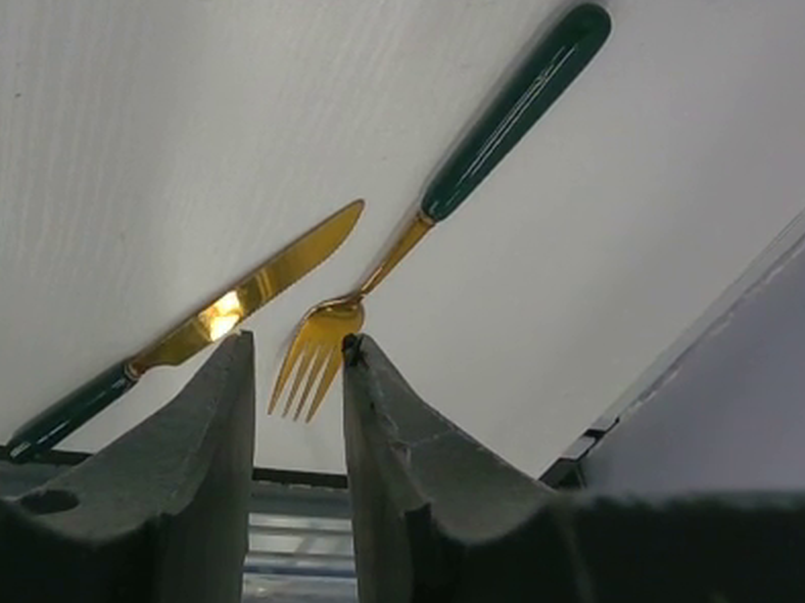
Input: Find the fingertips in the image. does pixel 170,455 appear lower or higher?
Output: Lower.
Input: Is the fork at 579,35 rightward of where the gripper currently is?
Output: Yes.
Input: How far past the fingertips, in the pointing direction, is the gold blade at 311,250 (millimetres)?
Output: 95
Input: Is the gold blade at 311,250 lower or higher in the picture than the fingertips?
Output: Higher.
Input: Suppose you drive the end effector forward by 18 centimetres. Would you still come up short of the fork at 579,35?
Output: No.
